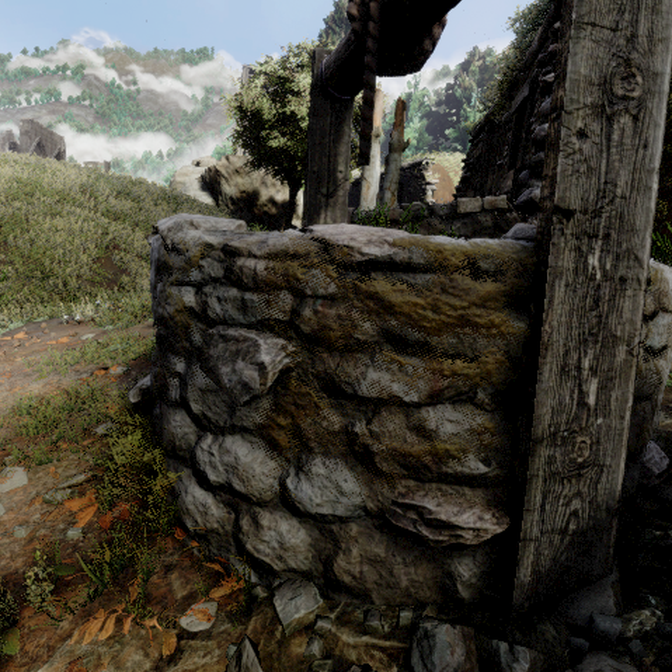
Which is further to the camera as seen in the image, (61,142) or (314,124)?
(61,142)

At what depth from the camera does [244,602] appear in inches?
47.2

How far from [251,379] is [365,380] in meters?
0.28

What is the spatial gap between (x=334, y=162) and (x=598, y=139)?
6.87 ft

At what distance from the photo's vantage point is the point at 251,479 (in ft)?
4.04

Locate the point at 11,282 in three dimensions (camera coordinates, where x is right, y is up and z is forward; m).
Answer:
(-4.35, 0.73, 5.80)

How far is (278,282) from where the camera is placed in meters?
1.08

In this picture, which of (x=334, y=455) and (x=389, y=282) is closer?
(x=389, y=282)

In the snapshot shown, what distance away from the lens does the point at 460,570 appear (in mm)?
1161

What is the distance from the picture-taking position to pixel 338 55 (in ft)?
7.57

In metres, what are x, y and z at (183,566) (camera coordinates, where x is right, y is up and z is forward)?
(-0.44, -0.65, 1.34)

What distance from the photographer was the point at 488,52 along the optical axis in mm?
35516

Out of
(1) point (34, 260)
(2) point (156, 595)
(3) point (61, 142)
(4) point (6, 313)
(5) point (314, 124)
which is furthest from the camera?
(3) point (61, 142)

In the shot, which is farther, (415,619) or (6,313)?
(6,313)

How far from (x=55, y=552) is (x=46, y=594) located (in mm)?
142

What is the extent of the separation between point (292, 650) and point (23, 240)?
273 inches

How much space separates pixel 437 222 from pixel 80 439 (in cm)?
347

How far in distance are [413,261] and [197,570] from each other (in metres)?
0.97

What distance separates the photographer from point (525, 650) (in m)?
0.99

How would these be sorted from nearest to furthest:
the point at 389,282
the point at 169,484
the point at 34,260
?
1. the point at 389,282
2. the point at 169,484
3. the point at 34,260

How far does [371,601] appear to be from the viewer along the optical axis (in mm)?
1188

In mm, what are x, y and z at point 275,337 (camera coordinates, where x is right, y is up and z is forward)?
(-152, 1, 1121)

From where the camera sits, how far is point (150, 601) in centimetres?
123
